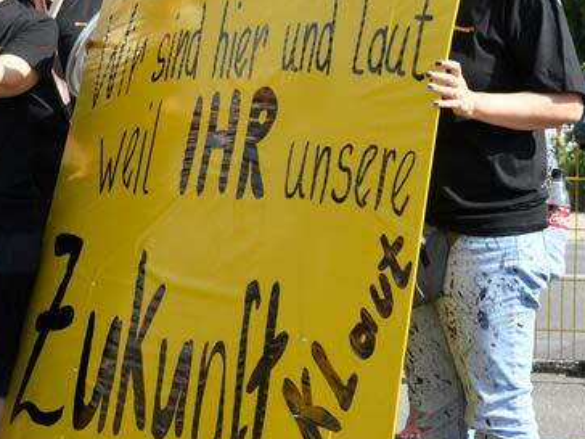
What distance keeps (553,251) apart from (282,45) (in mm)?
3587

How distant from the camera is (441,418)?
29.7ft

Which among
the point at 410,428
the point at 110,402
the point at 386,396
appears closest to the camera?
the point at 386,396

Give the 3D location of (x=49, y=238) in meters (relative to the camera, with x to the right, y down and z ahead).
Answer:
(-0.72, 0.06, 10.21)

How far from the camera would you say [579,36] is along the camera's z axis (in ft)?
194

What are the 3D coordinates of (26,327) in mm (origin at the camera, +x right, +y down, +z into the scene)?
(-779, 315, 10142)

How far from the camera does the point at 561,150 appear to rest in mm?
25478

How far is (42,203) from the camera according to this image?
34.3ft

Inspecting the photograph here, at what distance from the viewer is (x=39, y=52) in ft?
32.7

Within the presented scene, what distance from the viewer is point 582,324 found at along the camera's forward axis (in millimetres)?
21205

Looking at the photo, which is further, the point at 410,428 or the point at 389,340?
the point at 410,428

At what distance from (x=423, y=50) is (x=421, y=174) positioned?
1.07 feet

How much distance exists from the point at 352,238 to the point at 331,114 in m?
0.40

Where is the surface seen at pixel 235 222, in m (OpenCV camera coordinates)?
(-0.15, 0.01, 9.04)

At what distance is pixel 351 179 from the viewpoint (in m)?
8.45

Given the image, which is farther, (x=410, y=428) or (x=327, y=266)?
(x=410, y=428)

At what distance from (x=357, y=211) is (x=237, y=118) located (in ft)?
2.79

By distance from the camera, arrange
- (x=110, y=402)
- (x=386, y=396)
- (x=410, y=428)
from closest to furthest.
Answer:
(x=386, y=396)
(x=110, y=402)
(x=410, y=428)

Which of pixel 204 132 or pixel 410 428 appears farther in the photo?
pixel 410 428

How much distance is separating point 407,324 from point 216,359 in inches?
40.2

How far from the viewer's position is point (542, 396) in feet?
55.3

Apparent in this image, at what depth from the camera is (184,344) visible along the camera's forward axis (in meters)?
9.21

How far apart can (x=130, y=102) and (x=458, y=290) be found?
5.17 ft
